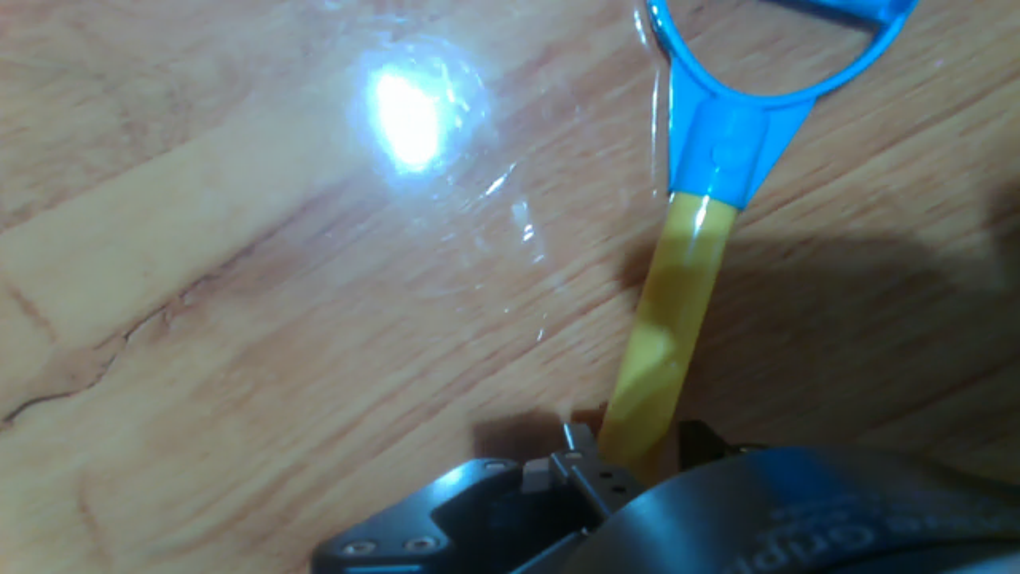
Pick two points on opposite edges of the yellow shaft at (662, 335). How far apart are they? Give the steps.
True size ≈ 1.8 cm
Edges: (634, 327), (693, 345)
Size in the image = √((693 − 634)² + (345 − 327)²) = 62 px
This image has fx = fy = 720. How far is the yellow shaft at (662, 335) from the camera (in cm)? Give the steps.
Distance from the camera = focal length × true size ÷ size in the image = 720 × 1.8 ÷ 62 = 20.9 cm
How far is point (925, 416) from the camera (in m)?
0.232
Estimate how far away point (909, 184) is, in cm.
22.2
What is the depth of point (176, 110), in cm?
22.3
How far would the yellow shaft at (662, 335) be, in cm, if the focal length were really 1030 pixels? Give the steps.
Distance from the camera = focal length × true size ÷ size in the image = 1030 × 1.8 ÷ 62 = 29.9 cm
